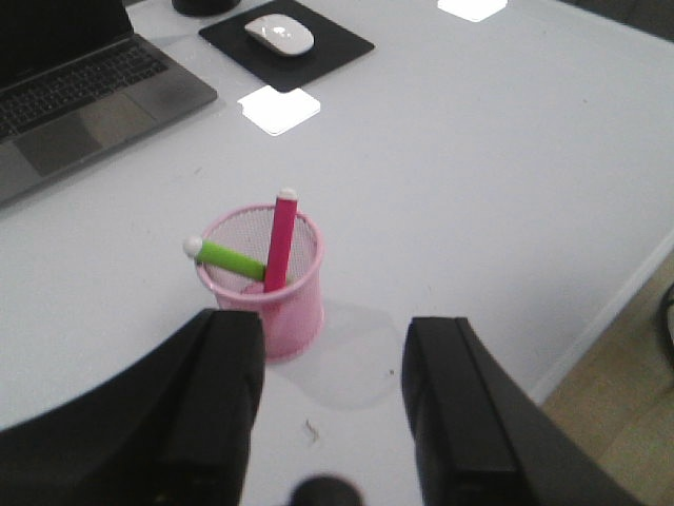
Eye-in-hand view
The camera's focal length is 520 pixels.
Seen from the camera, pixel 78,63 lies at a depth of 67.7 centimeters.
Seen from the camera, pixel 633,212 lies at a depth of 50.8 centimeters.
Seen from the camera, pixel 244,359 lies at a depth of 9.8 centimeters.
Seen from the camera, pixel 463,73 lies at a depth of 66.2 centimeters.
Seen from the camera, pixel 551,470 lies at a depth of 7.0 centimeters.
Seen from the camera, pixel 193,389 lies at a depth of 8.8 centimeters.
